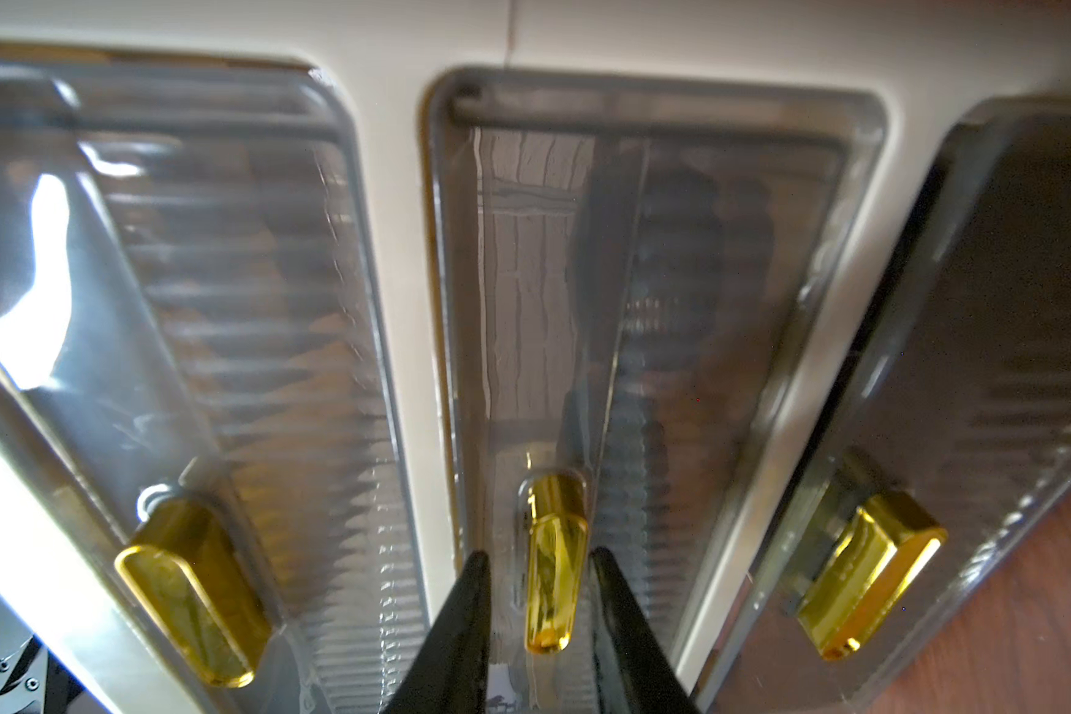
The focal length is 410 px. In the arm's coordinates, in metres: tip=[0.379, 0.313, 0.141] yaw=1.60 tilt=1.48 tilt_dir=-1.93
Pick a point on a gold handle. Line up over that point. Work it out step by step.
Gold handle: pixel (891, 539)
Spot straight below the gripper: (547, 576)
Error right in the image: about 0.009 m
Error up in the image: about 0.010 m
Image right, in the arm's axes = (cos(yaw), sin(yaw)) = (cos(1.60), sin(1.60)) = (-0.029, 1.000)
Image up, in the arm's axes = (-sin(yaw), cos(yaw)) = (-1.000, -0.029)
Move = error right * image right + error up * image up = 0.009 * (-0.029, 1.000) + 0.010 * (-1.000, -0.029) = (-0.010, 0.009) m
New position = tip + move = (0.379, 0.313) + (-0.010, 0.009) = (0.369, 0.322) m
Length of the move = sqrt((-0.010)^2 + 0.009^2) = 0.013 m
Lined up before moving (within 0.02 m)? 0.013 < 0.02, so yes
